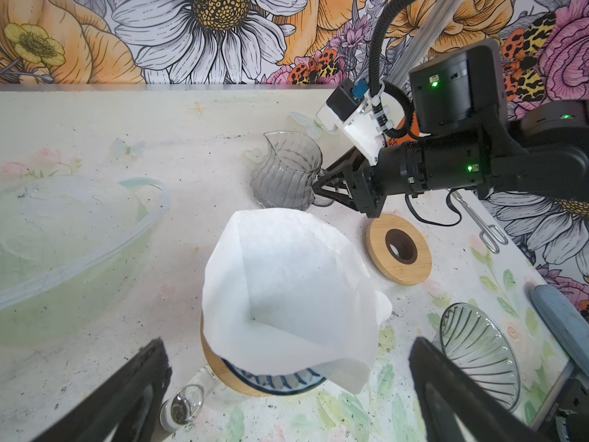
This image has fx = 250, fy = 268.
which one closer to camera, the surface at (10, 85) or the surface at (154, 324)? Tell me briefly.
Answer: Looks like the surface at (154, 324).
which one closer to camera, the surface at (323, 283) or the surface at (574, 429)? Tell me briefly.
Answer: Looks like the surface at (323, 283).
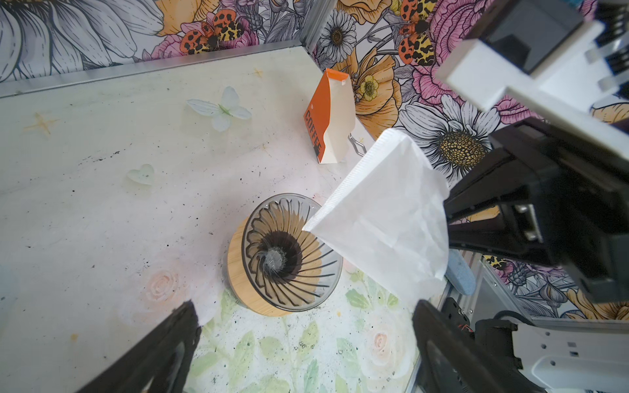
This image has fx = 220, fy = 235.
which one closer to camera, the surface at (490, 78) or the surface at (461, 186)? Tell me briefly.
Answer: Looks like the surface at (490, 78).
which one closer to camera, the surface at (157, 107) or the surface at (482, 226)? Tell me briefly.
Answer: Looks like the surface at (482, 226).
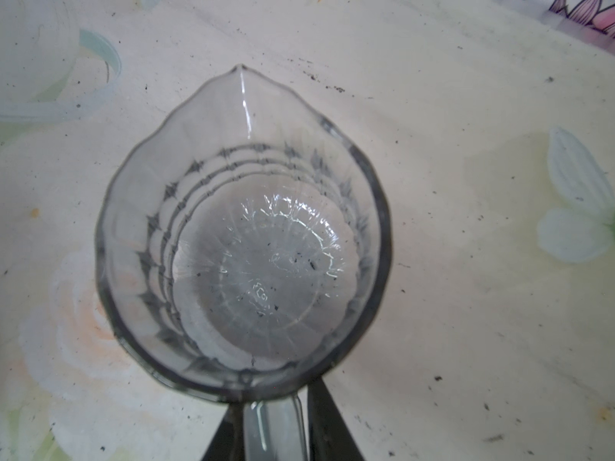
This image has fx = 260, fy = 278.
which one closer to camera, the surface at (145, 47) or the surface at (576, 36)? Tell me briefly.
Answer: Looks like the surface at (145, 47).
